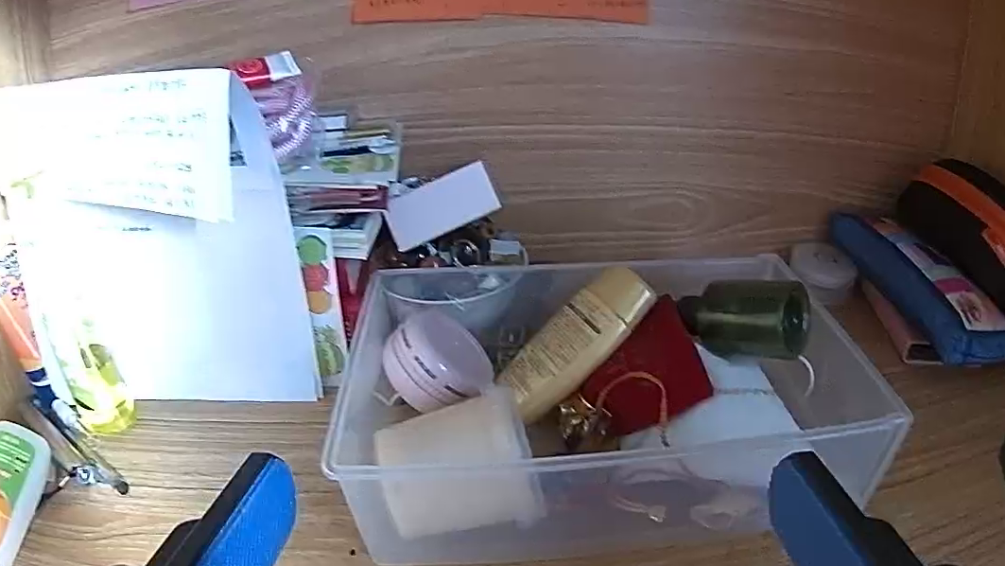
Would pulling the small white jar located at (823,270) to the right bring it closer to the centre of the photo?

No.

To get the black-and-orange pouch located at (979,237) out of the picture by the shortest sideways route, do I slide it left or right?

Right.

In a mirror-image copy of this photo, is the dark green bottle located at (752,316) to the left or right of the yellow tube?

Left.

Reading the photo as a north-up map, which of the cream tape roll or the dark green bottle located at (752,316) would you reach first when walking in from its southern edge?

The cream tape roll.

Is it wrong to say that the pink jar located at (434,360) sits right of the black-and-orange pouch located at (979,237) from the camera's point of view?

Yes.

Would a student be correct in claiming the camera is closer to the black-and-orange pouch located at (979,237) than to the cream tape roll?

No.

